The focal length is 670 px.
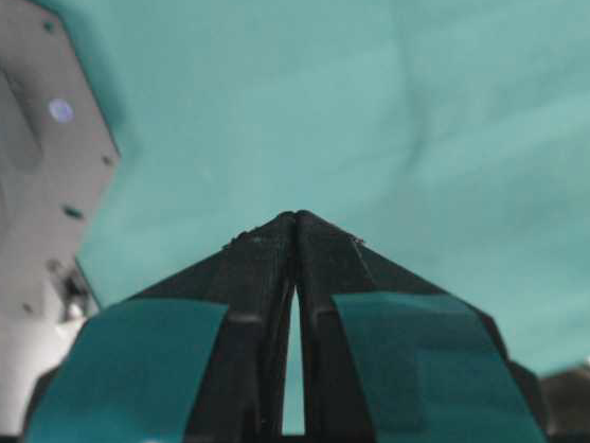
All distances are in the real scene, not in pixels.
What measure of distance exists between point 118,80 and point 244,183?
0.102 metres

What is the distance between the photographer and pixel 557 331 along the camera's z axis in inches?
3.79

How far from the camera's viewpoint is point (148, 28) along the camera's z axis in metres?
0.378

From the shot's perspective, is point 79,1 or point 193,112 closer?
point 79,1

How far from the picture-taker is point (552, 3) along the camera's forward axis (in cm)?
41.8

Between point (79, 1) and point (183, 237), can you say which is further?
point (183, 237)

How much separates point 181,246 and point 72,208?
0.251 ft

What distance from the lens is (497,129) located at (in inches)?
17.80

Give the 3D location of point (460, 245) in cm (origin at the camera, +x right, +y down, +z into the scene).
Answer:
(3.3, 0.5, 13.7)

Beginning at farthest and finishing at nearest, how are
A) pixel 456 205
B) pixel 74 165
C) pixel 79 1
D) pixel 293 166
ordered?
pixel 456 205 → pixel 293 166 → pixel 74 165 → pixel 79 1

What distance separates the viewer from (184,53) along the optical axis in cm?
38.8

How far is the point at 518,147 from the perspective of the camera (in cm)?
46.2

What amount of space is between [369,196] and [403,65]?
0.299 feet

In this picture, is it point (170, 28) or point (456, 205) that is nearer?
point (170, 28)

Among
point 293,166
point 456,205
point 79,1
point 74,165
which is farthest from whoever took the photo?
point 456,205

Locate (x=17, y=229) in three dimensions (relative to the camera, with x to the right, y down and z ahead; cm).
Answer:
(-16.9, 0.5, 40.8)

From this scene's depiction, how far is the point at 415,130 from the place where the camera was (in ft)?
1.447

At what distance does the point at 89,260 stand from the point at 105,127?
27.5cm

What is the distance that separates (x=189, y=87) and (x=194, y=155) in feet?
0.144

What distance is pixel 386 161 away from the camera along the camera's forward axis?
447mm

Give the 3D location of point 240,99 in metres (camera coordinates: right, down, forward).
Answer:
(-0.033, -0.074, 0.408)

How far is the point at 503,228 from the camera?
49.1 centimetres

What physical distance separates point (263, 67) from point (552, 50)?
18.8 centimetres
